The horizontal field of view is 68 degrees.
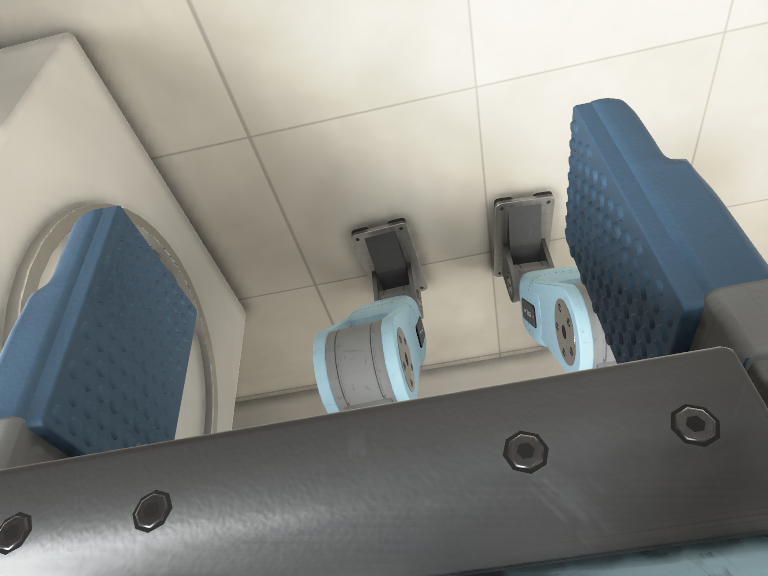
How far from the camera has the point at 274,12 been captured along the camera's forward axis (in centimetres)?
88.5

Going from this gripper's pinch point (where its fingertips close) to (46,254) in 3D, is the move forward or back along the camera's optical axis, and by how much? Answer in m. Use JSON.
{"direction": "forward", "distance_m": 0.574}

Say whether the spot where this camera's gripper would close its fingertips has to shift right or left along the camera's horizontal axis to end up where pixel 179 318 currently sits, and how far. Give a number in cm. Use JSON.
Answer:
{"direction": "left", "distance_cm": 4.4}

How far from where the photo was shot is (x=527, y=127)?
3.515 feet

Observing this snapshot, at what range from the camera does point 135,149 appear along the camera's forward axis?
39.65 inches

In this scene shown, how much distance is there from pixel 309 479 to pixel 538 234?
1.213 m

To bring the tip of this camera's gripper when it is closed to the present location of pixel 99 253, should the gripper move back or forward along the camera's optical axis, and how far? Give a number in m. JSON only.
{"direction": "back", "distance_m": 0.019}

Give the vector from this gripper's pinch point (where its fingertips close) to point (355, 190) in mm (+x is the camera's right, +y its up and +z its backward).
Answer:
(-52, 183, -1024)

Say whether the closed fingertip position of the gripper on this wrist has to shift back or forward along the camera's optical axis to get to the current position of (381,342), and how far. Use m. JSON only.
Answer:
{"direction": "forward", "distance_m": 0.626}

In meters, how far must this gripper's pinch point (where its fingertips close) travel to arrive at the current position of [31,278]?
0.679

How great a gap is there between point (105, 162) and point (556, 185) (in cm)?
84.8

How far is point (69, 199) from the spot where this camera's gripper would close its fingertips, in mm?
802

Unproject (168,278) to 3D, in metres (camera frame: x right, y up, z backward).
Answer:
(-0.051, 0.002, -0.135)

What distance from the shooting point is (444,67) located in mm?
971

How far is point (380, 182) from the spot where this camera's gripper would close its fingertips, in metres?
1.033

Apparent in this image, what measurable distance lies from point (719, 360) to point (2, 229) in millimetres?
772

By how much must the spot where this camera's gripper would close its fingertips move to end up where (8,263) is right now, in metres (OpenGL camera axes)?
(-0.431, 0.013, -0.531)

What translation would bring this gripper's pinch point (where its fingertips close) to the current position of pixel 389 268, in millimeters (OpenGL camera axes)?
(18, 28, -1132)

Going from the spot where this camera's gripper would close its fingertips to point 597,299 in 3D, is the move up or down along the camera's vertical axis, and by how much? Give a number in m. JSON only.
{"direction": "down", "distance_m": 0.018}

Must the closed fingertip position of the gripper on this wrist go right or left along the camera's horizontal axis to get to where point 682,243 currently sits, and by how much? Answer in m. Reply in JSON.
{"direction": "right", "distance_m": 0.050}
